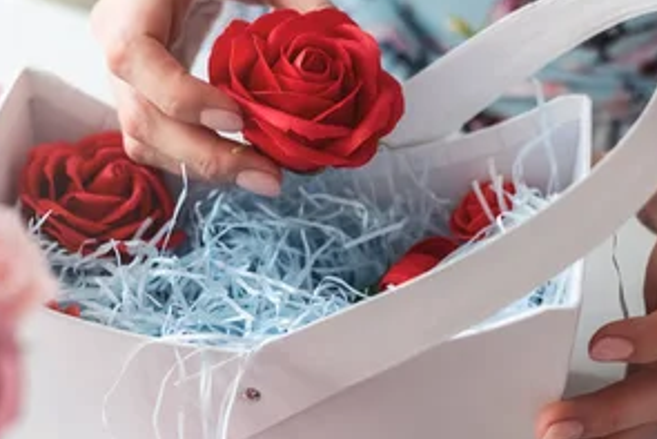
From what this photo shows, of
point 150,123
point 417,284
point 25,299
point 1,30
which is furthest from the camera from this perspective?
point 1,30

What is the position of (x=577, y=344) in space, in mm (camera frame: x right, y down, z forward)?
(105, 52, 614)

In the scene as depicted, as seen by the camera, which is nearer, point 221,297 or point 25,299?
point 25,299

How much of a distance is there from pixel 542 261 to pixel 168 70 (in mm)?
162

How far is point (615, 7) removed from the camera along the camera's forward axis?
0.54 m

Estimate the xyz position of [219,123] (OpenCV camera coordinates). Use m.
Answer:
(-0.04, -0.03, 0.53)

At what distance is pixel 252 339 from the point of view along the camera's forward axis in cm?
49

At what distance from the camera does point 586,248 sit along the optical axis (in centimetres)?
47

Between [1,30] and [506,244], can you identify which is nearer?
[506,244]

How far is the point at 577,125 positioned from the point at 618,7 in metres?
0.05

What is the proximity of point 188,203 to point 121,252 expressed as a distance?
0.15 ft

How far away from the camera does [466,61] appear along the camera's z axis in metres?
0.57

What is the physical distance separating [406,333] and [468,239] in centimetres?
10

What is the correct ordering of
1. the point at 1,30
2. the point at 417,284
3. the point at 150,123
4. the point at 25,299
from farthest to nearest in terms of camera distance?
the point at 1,30 → the point at 150,123 → the point at 417,284 → the point at 25,299

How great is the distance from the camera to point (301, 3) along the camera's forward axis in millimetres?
614

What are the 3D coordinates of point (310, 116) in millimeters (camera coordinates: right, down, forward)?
(-6, -35, 505)

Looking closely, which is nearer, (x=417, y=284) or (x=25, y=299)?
(x=25, y=299)

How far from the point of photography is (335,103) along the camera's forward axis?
504mm

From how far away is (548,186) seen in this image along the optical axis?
58cm

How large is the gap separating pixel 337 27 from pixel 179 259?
0.34ft

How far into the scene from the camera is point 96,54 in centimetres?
83

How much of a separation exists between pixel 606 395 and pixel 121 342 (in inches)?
6.9

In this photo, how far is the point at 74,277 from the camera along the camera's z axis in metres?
0.54
